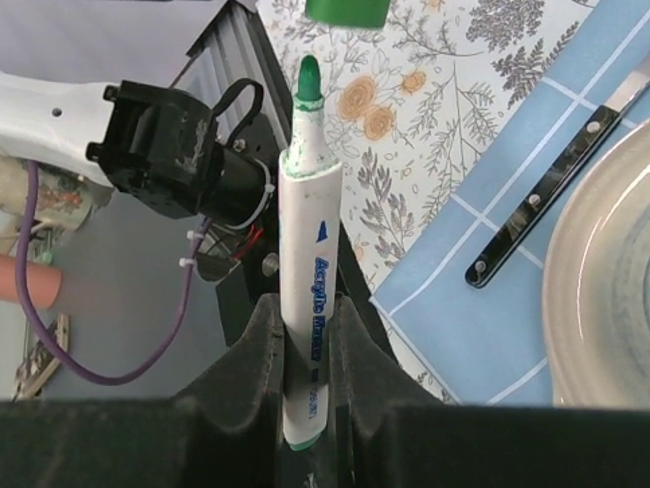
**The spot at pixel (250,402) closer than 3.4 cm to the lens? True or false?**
false

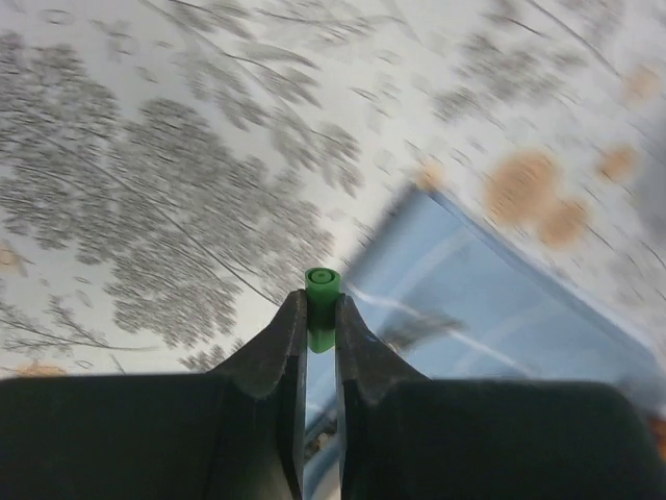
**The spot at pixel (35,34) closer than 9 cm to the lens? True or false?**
false

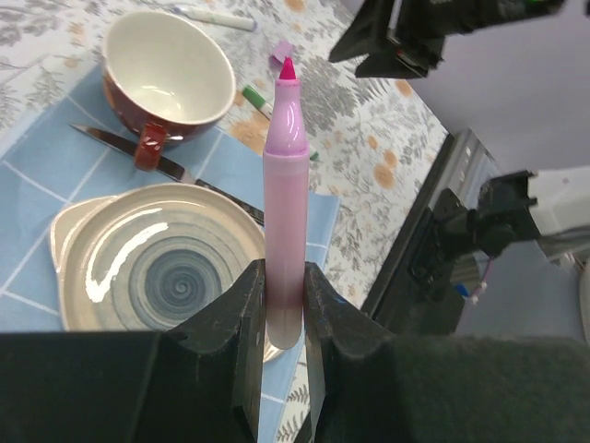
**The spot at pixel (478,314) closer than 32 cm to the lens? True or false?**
false

